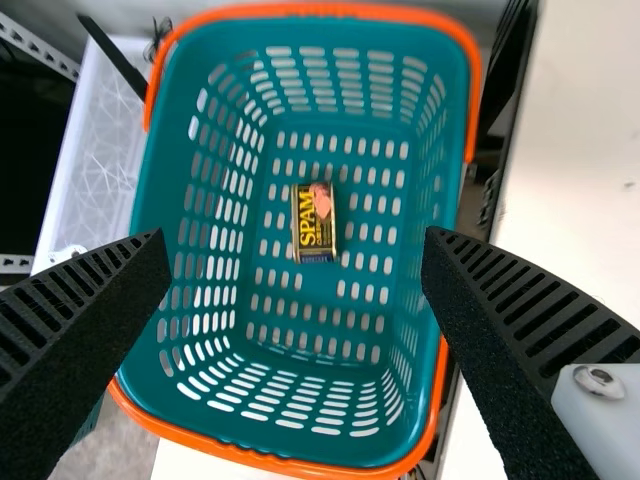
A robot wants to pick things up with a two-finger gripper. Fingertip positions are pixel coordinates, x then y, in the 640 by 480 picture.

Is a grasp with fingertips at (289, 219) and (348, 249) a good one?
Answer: Yes

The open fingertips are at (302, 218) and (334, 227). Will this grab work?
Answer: No

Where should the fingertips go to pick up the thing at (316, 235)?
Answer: [[289, 225], [348, 223]]

